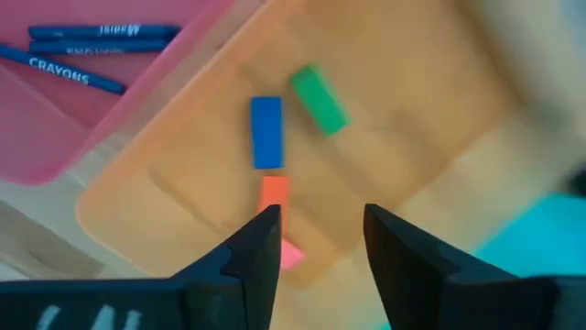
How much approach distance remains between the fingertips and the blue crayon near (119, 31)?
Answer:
9.2 centimeters
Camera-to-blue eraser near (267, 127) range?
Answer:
19.7 centimeters
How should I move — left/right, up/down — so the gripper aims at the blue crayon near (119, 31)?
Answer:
left: 11.6 centimeters, then up: 6.9 centimeters
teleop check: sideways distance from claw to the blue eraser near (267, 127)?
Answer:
left: 3.1 centimeters
